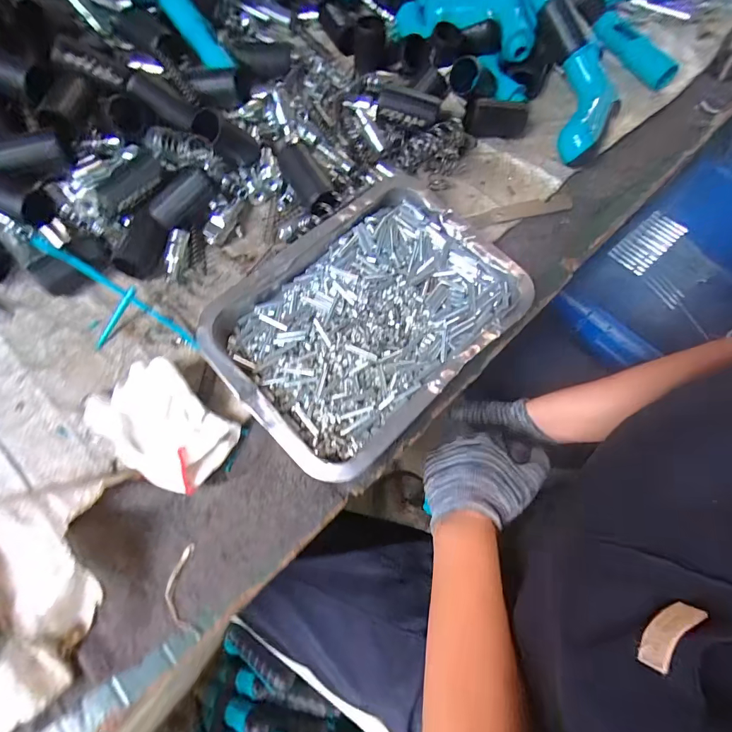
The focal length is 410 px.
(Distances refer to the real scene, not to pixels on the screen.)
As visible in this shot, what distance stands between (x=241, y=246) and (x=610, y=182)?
0.397 metres

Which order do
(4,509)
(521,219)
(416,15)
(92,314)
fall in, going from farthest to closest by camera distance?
(416,15), (521,219), (92,314), (4,509)

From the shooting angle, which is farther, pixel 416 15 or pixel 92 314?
pixel 416 15

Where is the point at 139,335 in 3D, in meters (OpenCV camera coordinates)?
(-0.203, -0.028, 0.369)

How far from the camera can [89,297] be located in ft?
1.262

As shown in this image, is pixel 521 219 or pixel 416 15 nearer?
pixel 521 219

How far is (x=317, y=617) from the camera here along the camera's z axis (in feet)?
1.293

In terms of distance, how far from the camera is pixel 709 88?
0.494 meters

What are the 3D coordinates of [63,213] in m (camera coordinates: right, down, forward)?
(-0.283, -0.143, 0.385)

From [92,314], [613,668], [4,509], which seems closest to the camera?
[613,668]

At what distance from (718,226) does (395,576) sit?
83.6 centimetres

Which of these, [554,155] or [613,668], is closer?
[613,668]

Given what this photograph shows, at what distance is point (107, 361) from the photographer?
365 millimetres

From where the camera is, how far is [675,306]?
2.373 feet

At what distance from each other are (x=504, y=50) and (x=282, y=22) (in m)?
0.277

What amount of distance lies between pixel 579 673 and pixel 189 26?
2.052 feet

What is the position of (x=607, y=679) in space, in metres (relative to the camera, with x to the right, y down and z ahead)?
(0.103, 0.134, 0.176)

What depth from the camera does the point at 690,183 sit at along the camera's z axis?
75.0 centimetres

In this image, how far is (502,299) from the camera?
0.368 metres

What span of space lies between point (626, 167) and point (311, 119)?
34.9cm

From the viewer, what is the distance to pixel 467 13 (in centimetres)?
47.2

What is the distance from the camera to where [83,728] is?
0.874 ft
